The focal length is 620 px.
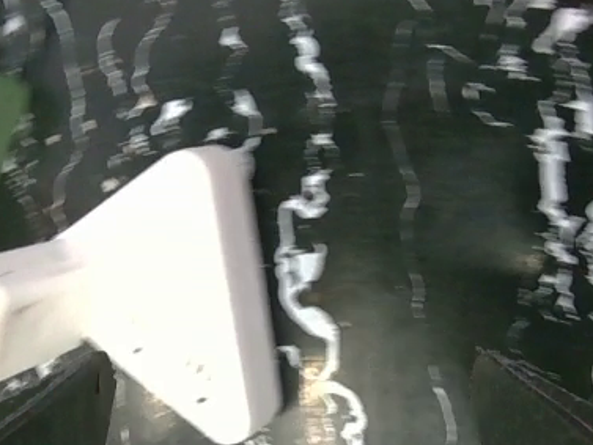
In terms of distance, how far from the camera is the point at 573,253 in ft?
0.827

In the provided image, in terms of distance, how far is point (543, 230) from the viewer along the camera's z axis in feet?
0.842

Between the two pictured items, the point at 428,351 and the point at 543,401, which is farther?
the point at 428,351

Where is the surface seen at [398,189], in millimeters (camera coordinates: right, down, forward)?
(46, -14, 281)

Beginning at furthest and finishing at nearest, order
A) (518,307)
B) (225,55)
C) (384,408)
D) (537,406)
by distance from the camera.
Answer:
(225,55)
(384,408)
(518,307)
(537,406)

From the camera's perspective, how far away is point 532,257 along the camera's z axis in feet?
0.846

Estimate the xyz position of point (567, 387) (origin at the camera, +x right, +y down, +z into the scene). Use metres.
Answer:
(0.113, 0.069, 0.250)

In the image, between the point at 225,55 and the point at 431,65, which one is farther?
the point at 225,55

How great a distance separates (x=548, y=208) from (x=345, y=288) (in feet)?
0.312

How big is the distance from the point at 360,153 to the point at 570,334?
0.395 ft

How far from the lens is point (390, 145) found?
28.3 centimetres

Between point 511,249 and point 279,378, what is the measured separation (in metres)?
0.126

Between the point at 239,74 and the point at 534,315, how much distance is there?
18.0cm

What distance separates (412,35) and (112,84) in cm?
16.4

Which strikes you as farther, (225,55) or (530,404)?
(225,55)

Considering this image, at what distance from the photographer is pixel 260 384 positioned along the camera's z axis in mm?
280

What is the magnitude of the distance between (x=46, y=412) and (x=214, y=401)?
17.7 centimetres

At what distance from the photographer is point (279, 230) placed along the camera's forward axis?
0.994ft

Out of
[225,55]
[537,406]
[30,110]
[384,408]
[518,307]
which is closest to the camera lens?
[537,406]

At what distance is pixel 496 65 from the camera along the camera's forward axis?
0.267 meters

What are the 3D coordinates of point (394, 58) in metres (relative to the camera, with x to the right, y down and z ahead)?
(0.044, -0.073, 0.284)

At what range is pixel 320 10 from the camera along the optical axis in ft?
0.980

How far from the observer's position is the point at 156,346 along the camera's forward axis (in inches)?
11.27
